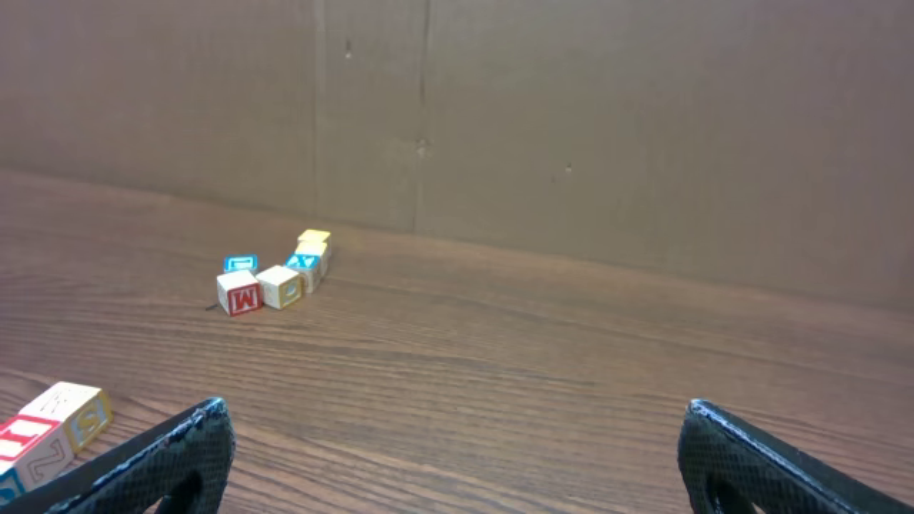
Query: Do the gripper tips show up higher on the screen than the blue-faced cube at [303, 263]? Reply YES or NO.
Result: NO.
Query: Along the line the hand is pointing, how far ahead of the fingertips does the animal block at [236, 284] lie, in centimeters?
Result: Estimated 30.6 centimeters.
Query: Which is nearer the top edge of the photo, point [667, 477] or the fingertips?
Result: The fingertips are closer to the top edge than point [667, 477].
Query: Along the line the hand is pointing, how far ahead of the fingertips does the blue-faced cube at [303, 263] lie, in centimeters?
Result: Estimated 36.0 centimeters.
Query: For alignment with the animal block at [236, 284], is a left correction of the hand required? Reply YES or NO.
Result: YES.
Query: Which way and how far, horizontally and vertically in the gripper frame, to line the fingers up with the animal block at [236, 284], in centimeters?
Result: To center the animal block at [236, 284] on the tool axis, the gripper moves 20.4 centimeters to the left and 13.3 centimeters down.
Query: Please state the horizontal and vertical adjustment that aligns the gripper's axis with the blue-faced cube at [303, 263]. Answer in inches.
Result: Move 6.2 inches to the left and 5.3 inches down.
